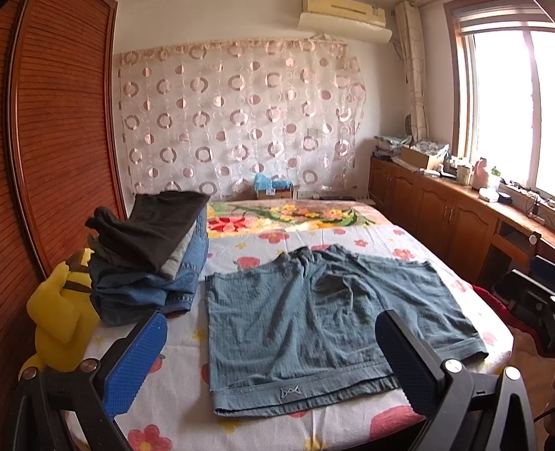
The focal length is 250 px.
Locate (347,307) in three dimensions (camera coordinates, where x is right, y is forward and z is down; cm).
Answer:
(10.5, 34.6, 11.9)

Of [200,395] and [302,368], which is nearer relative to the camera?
[200,395]

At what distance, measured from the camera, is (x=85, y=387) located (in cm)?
4.4

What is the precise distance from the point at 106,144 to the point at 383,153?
213.6cm

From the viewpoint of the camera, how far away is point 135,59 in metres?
1.536

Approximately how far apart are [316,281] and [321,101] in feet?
6.467

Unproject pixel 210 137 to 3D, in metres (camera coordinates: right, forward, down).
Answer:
(-0.548, 1.957, -0.747)

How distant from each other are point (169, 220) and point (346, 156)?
2078mm

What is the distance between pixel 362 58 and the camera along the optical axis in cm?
183.9

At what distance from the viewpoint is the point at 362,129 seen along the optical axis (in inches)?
83.30

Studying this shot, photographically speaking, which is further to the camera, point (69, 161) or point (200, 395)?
point (69, 161)

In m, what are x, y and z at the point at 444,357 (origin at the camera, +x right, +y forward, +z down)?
(0.223, 0.240, 0.166)

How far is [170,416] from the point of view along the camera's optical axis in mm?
186

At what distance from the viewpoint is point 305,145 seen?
83.02 inches

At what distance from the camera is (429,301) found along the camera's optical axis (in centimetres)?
35.3

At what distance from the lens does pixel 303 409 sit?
206 millimetres

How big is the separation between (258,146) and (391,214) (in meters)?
1.277

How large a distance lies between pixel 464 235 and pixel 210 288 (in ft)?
4.981

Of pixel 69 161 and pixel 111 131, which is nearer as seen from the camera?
pixel 69 161

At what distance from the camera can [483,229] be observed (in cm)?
107.1

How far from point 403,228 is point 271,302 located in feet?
6.003

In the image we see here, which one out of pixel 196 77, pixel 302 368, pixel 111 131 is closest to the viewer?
pixel 302 368

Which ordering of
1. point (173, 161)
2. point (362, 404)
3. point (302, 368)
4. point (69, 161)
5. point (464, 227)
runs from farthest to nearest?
point (173, 161), point (464, 227), point (69, 161), point (302, 368), point (362, 404)
